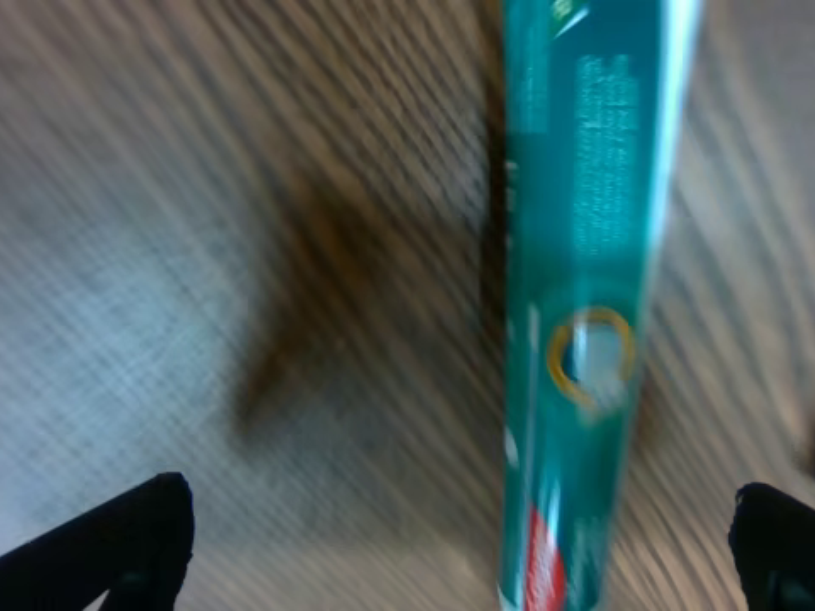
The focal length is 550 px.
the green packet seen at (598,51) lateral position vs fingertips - 19 mm to the right
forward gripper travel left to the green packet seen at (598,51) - 14 mm
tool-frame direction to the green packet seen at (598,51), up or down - up
